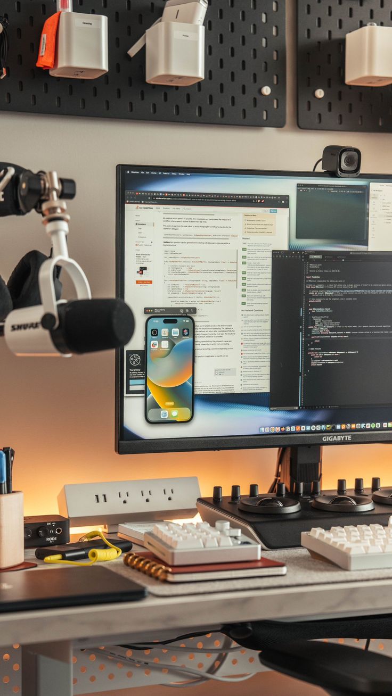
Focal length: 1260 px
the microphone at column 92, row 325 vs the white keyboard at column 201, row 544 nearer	microphone
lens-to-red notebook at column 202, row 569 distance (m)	1.40
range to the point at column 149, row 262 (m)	1.69
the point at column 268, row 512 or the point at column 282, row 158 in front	point at column 268, row 512
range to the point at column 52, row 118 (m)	1.86
